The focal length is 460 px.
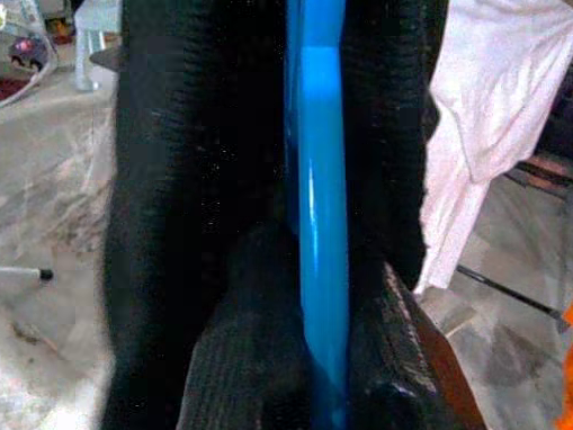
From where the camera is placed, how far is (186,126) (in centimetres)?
8.1

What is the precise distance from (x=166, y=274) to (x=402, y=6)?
0.210 ft

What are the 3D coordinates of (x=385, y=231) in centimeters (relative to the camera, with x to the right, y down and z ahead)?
(2.1, 0.3, 9.4)

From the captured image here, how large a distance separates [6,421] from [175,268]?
891 mm

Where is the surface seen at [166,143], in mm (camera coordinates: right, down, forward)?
(-22, -13, 82)

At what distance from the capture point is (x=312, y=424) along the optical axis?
60 mm

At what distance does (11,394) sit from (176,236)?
912 mm

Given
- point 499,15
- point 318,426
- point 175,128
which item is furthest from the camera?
point 499,15

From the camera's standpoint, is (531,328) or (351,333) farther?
(531,328)

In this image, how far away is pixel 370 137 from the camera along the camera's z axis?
8.6 centimetres

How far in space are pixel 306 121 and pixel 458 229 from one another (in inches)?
37.05

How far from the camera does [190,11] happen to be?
77 millimetres

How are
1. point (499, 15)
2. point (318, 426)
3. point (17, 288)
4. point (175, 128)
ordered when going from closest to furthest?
point (318, 426) < point (175, 128) < point (499, 15) < point (17, 288)

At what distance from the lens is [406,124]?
0.09m

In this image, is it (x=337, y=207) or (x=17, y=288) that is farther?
(x=17, y=288)

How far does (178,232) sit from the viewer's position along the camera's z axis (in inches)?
3.36

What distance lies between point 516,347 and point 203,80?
3.653ft

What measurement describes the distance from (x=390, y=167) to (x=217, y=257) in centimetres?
3.8

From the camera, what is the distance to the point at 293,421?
56mm

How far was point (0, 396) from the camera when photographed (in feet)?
2.58

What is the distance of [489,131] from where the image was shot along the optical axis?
28.56 inches

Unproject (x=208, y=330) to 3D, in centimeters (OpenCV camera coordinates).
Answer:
(-1.1, 1.6, 6.3)

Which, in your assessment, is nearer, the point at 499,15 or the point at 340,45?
the point at 340,45
